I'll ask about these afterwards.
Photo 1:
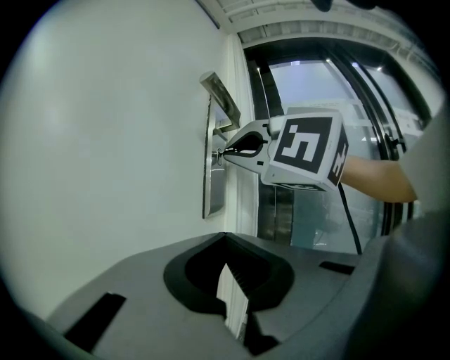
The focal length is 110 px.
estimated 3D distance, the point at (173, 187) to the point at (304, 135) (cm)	17.0
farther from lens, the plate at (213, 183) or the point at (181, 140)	plate at (213, 183)
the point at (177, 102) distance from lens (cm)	14.0
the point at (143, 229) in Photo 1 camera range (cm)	9.5
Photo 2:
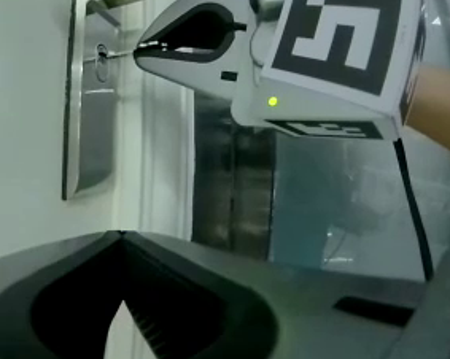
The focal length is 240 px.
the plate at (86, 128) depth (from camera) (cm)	17.3
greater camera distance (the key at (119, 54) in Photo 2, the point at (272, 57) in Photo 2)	key at (119, 54) in Photo 2
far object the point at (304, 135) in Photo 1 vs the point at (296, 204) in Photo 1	point at (296, 204) in Photo 1
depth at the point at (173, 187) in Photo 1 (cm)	13.8
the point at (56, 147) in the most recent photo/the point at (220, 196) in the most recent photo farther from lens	point at (220, 196) in the most recent photo
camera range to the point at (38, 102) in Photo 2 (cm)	12.6
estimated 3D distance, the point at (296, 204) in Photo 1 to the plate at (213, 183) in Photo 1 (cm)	53.6
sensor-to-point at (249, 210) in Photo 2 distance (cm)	65.4
